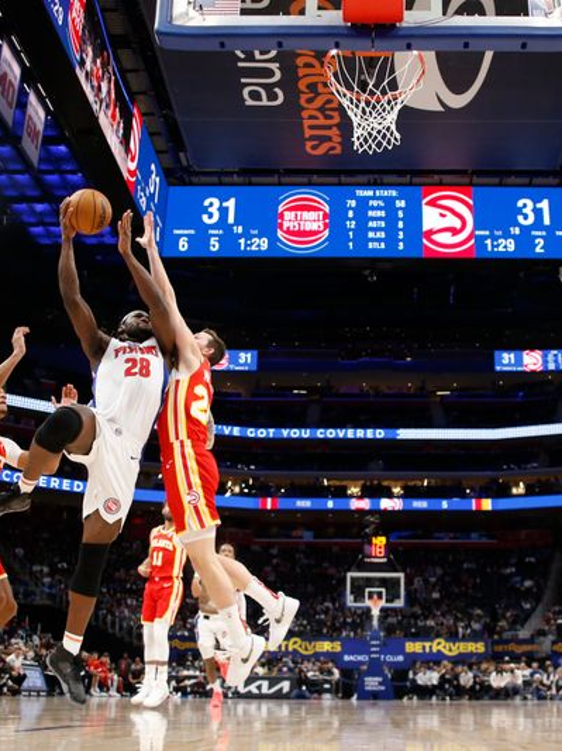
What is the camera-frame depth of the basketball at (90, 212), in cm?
454.3
